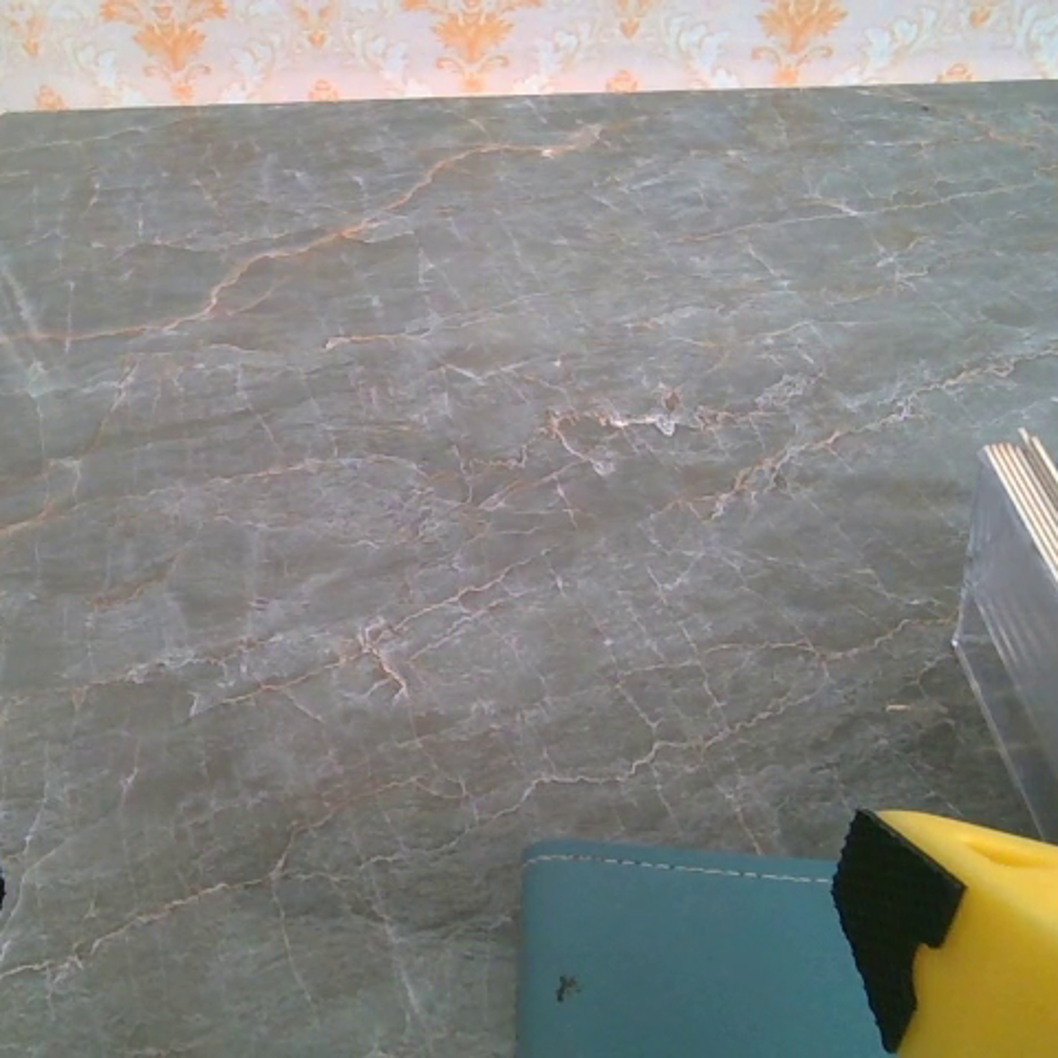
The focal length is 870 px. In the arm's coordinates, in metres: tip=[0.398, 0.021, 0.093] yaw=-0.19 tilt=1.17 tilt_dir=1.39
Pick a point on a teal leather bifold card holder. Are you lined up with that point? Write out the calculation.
Teal leather bifold card holder: pixel (660, 953)
Spot straight below the gripper: (440, 1027)
Offset right in the picture: about 0.037 m
Offset up in the picture: about 0.005 m
Picture right, in the arm's axes = (cos(yaw), sin(yaw)) = (cos(-0.19), sin(-0.19)) = (0.982, -0.189)
Picture up, in the arm's axes = (-sin(yaw), cos(yaw)) = (0.189, 0.982)
Move = offset right * picture right + offset up * picture up = 0.037 * (0.982, -0.189) + 0.005 * (0.189, 0.982) = (0.037, -0.002) m
New position = tip + move = (0.398, 0.021) + (0.037, -0.002) = (0.435, 0.019) m
Distance to move = sqrt(0.037^2 + (-0.002)^2) = 0.037 m
Lined up (within 0.02 m)? 0.037 >= 0.02, so no
